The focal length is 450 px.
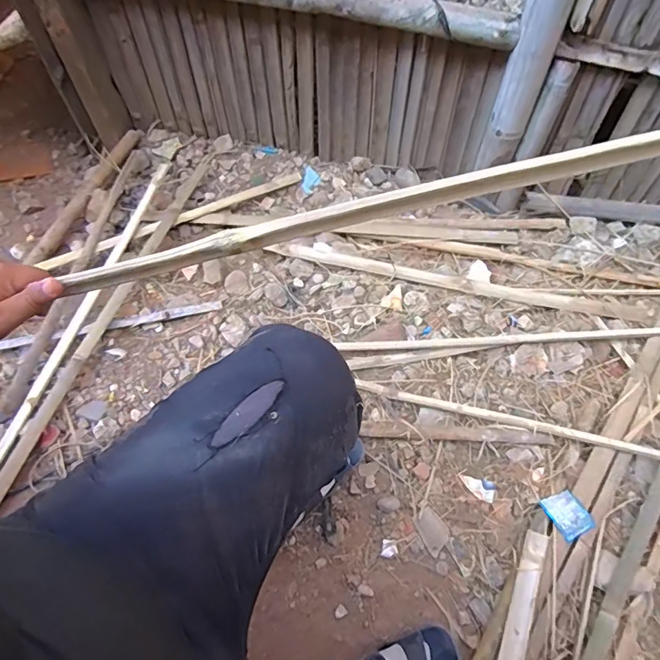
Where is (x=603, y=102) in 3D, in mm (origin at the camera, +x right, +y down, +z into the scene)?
(555, -462, 907)

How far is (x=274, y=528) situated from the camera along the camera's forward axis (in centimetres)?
43.2

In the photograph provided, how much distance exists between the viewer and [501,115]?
0.928 meters

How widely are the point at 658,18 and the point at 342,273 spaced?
28.88 inches

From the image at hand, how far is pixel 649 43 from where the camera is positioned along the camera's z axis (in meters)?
0.826

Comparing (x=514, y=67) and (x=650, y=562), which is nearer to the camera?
(x=650, y=562)

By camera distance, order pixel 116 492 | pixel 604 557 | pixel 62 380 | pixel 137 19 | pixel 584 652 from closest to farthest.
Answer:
pixel 116 492, pixel 584 652, pixel 604 557, pixel 62 380, pixel 137 19

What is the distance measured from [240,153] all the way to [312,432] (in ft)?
3.129

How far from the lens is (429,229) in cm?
106.6

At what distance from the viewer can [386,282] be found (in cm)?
101.4

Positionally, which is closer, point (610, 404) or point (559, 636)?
point (559, 636)

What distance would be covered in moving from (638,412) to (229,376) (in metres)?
0.797

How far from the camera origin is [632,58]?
32.99 inches

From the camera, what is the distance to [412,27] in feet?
2.761

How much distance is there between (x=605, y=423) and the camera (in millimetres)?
854

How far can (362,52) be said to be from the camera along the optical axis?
94.5 cm

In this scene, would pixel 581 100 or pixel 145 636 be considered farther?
pixel 581 100

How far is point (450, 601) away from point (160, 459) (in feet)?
1.915

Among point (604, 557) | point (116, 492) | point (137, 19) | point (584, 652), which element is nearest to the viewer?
point (116, 492)

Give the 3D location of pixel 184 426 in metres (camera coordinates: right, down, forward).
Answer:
(-0.137, 0.090, 0.420)

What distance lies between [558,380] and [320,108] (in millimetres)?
824

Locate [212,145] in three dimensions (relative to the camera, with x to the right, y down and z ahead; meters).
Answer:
(-0.308, -0.485, 1.172)

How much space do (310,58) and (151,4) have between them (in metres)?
0.346
